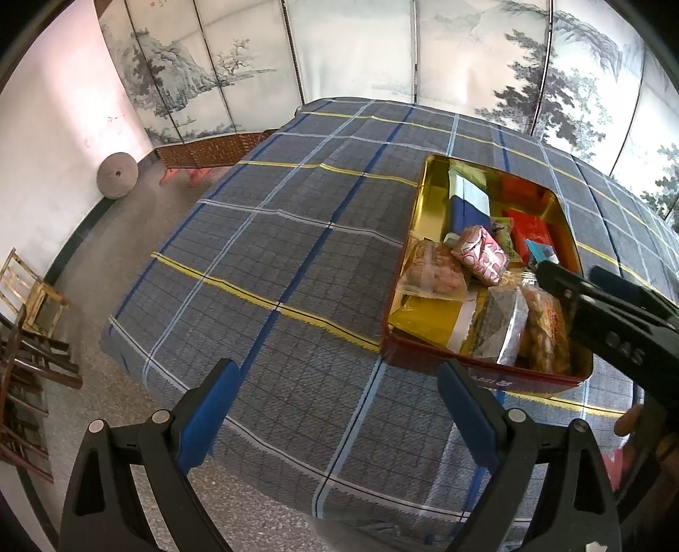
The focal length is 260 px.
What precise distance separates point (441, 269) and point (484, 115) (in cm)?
99.8

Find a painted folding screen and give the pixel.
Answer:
[425, 55]

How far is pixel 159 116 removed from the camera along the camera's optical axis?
3.874ft

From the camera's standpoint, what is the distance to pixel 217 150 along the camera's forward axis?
54.73 inches

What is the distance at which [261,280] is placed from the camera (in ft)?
0.827

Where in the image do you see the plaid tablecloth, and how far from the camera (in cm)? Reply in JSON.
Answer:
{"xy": [255, 255], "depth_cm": 27.0}

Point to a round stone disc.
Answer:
(118,175)

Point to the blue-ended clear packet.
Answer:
[541, 253]

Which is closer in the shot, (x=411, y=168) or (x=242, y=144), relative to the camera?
(x=411, y=168)

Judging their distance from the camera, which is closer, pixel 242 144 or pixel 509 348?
pixel 509 348

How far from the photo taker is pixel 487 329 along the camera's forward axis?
0.160 metres

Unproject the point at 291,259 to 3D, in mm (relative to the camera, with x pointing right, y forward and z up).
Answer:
(-48, 262, 30)

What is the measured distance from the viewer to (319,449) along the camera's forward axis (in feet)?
0.526

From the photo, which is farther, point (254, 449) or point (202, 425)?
point (254, 449)

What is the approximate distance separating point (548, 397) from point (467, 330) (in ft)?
0.357

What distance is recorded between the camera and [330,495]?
13.9 cm

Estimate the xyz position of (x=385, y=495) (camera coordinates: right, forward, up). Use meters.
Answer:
(0.032, 0.136, -0.141)

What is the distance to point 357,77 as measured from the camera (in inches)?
31.96

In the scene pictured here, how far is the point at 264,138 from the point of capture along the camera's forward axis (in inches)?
48.64

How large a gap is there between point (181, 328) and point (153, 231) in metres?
1.627

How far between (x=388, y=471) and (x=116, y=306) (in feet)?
1.187
